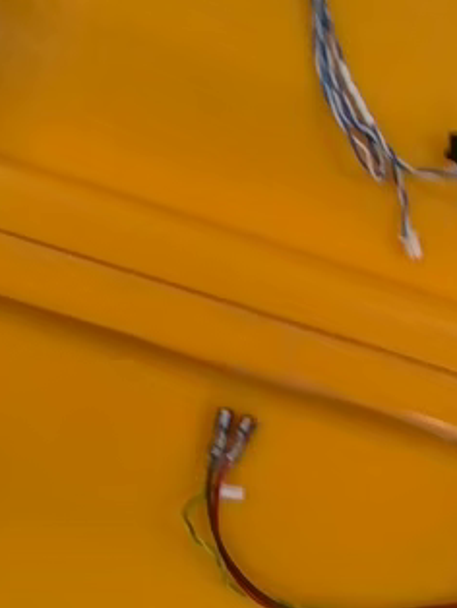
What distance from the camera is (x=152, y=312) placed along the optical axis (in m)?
0.195

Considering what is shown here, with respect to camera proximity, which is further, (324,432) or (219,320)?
(324,432)

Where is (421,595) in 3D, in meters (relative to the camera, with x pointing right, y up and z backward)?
(0.071, -0.107, -0.274)

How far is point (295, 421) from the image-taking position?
0.869 ft

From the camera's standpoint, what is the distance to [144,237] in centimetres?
19.4

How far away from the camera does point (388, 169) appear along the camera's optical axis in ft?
0.849

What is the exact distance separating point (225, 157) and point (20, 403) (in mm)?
108

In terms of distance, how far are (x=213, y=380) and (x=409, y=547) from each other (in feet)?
0.308

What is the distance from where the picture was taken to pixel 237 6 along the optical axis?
0.252 m

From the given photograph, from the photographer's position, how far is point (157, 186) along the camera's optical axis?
0.255 meters

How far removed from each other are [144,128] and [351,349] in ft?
0.347

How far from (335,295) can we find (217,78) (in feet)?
0.311

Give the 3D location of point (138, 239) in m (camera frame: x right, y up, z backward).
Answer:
(-0.023, 0.016, -0.194)

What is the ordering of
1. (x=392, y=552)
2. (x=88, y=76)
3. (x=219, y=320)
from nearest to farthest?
(x=219, y=320)
(x=88, y=76)
(x=392, y=552)

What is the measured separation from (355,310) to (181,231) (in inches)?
1.94

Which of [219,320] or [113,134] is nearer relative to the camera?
[219,320]

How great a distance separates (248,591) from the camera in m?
0.264

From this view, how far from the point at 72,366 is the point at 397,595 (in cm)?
14.4

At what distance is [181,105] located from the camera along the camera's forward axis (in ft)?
0.831

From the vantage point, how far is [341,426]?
0.266 m

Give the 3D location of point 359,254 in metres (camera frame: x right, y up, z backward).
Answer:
(0.044, 0.016, -0.261)

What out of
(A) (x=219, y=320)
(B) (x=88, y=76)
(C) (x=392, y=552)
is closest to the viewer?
(A) (x=219, y=320)

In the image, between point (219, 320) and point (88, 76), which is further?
point (88, 76)
